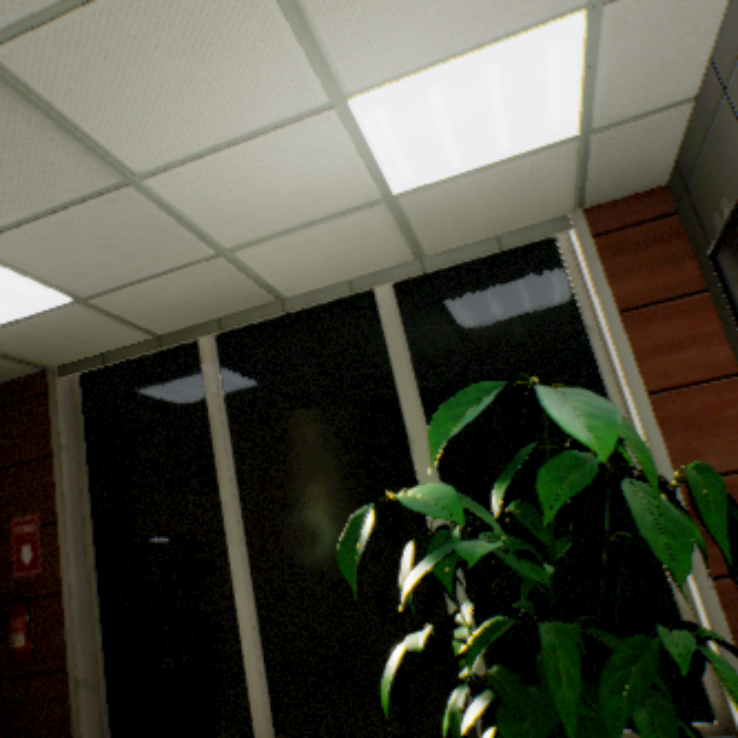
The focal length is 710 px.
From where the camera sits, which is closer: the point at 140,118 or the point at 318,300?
the point at 140,118

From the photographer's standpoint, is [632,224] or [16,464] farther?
[16,464]

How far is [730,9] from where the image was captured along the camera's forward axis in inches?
114

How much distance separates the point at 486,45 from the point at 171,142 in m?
1.32

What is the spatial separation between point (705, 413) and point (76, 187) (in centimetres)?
354

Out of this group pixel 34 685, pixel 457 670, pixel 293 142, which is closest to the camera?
pixel 293 142

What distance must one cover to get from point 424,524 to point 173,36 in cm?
332

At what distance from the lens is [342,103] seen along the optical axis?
2919 mm

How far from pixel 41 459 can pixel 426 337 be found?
3049 millimetres

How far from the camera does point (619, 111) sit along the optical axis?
3526mm

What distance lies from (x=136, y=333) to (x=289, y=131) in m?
2.51

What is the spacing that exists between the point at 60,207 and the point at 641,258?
131 inches

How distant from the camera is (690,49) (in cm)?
316

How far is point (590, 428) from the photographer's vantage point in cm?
312

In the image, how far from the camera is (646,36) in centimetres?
299

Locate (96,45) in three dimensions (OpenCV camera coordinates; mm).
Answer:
(-927, -1102, 2225)

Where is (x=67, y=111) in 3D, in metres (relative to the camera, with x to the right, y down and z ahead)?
(-1.15, -0.99, 2.51)

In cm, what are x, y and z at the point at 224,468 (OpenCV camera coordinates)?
(-105, 69, 497)

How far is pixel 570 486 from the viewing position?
3.40 metres

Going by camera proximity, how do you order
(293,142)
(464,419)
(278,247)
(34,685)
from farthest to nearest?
(34,685), (278,247), (464,419), (293,142)

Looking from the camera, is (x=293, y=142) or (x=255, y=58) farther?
(x=293, y=142)

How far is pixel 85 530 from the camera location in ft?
17.0

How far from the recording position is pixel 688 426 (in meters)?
4.27
